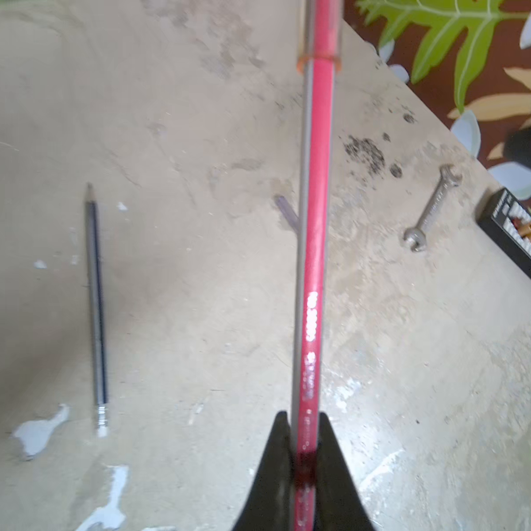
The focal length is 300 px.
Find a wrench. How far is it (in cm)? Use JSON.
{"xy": [415, 233], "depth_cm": 34.8}
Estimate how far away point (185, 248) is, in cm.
26.5
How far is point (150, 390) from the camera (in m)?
0.223
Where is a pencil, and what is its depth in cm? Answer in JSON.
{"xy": [91, 209], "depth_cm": 24.9}
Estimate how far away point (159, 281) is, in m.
0.249
